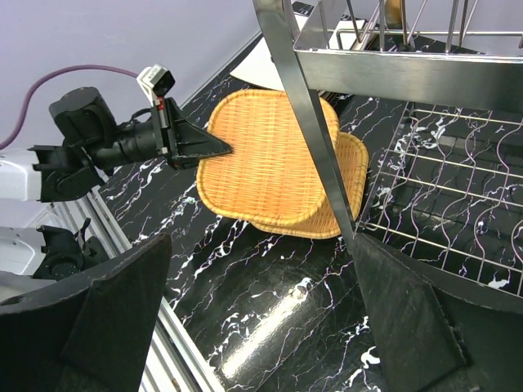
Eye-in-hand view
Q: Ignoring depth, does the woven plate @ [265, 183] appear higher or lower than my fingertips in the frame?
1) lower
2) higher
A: 2
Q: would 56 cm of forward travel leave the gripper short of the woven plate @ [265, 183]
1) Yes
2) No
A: 2
